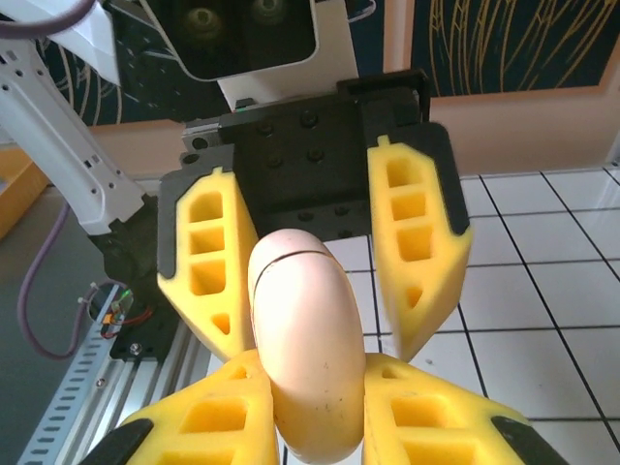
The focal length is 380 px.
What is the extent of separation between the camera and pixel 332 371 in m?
0.076

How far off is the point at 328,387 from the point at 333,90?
112mm

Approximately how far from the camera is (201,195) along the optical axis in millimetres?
122

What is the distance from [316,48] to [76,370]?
0.496 metres

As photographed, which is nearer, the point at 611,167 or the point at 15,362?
the point at 15,362

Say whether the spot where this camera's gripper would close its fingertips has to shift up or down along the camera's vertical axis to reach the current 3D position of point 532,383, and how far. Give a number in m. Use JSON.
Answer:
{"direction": "down", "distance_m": 0.115}

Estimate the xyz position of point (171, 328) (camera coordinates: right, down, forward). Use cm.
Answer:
(-17.3, 11.6, 47.9)

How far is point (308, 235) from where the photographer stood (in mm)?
91

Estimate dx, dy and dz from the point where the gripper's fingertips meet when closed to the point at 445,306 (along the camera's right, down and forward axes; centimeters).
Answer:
(3.5, -1.5, 1.3)

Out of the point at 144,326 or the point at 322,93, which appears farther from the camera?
the point at 144,326

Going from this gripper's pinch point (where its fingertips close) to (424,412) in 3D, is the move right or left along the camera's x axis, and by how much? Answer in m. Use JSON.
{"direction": "right", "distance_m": 0.019}

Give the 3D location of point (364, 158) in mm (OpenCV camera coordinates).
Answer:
(21, -30, 146)

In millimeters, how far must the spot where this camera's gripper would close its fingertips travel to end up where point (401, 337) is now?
25

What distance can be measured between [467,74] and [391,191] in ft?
2.000

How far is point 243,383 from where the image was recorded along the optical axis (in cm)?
7.5

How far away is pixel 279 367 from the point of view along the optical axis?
3.04 inches

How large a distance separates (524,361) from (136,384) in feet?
1.413

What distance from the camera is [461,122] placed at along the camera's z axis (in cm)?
67.0

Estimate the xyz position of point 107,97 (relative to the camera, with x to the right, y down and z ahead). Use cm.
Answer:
(-35.5, -24.3, 66.3)

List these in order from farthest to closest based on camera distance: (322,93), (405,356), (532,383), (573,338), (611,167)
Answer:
(611,167) → (573,338) → (532,383) → (322,93) → (405,356)

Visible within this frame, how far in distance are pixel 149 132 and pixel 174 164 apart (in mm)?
75

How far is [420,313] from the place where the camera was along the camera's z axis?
0.101 metres

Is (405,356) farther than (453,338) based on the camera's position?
No

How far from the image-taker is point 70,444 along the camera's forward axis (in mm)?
393

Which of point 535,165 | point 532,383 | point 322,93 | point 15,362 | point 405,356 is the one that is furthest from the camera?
point 535,165

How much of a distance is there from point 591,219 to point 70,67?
33.49 inches

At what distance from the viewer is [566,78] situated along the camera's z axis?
61.7cm
